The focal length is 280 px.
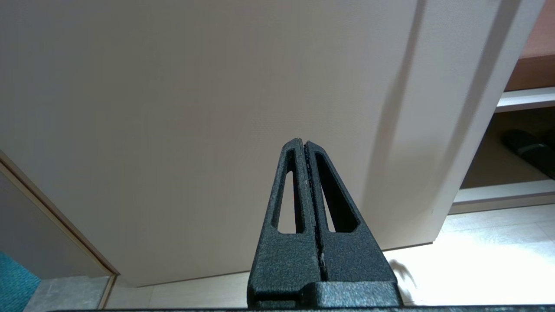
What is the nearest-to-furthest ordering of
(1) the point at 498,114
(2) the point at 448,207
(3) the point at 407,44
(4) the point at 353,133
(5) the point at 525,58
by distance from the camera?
1. (3) the point at 407,44
2. (4) the point at 353,133
3. (5) the point at 525,58
4. (2) the point at 448,207
5. (1) the point at 498,114

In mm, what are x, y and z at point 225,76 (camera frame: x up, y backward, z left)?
(133, -456, 87)

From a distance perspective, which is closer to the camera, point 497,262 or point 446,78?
point 446,78

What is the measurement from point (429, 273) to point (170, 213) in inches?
29.08

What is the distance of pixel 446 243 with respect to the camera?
877mm

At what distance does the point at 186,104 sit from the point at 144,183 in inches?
8.43

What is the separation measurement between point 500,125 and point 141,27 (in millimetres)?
1311

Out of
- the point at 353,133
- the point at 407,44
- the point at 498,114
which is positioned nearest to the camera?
the point at 407,44

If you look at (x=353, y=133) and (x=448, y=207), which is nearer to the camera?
(x=353, y=133)

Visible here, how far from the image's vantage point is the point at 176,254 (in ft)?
2.492

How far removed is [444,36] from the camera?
45.6cm

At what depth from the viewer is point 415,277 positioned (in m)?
0.813

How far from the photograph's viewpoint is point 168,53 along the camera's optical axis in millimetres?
422

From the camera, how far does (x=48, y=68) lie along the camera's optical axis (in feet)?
1.362

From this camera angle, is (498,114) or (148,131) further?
(498,114)

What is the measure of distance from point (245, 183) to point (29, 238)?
59.9cm

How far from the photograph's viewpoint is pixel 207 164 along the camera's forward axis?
1.865 feet

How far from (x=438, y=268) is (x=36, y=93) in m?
1.020

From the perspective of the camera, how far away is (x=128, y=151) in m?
0.526

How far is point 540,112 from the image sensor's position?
1.154m

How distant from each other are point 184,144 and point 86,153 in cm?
17.9

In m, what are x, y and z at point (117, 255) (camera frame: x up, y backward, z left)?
(-0.251, -0.732, 0.422)

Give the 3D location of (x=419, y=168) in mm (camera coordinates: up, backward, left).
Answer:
(-22, -653, -322)
